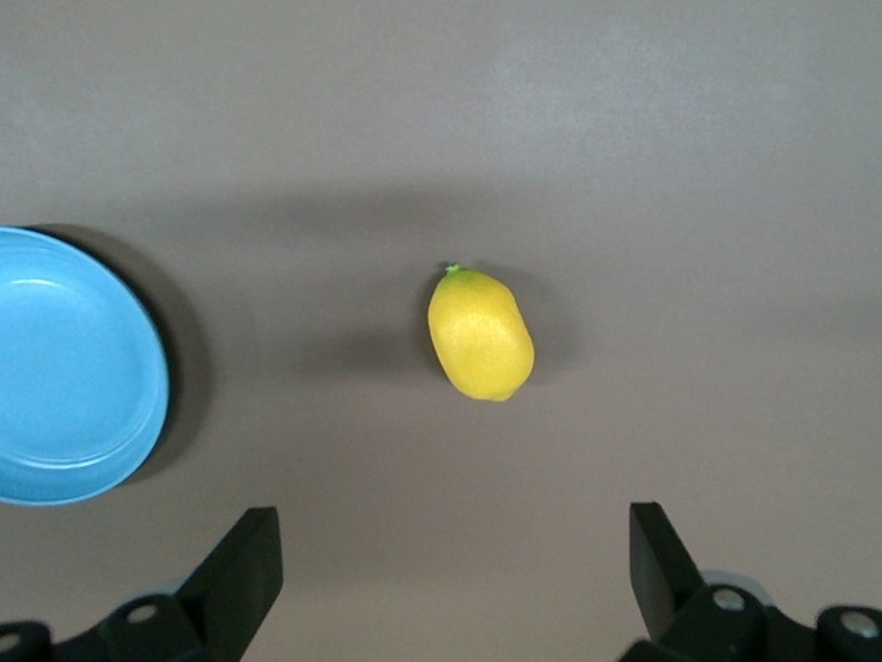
Question: After a quarter turn to the right, which edge would the blue plate @ (83, 363) be closer to, the bottom or top?
Answer: top

Question: Suppose a fan blew on the blue plate @ (83, 363) from the side that faces the centre of the picture. Which way would it get pushed, left or right?
Answer: left

